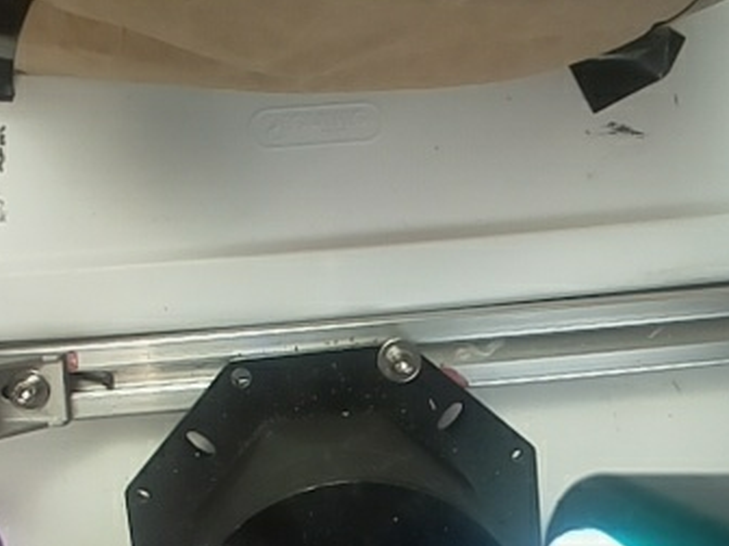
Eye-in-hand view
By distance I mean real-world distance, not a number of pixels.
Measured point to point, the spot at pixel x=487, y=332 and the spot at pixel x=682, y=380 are 86 mm apart.
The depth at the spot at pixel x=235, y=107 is 271 mm.
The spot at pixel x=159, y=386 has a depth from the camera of 270 mm.
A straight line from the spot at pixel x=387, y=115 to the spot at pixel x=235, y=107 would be 58 mm long.
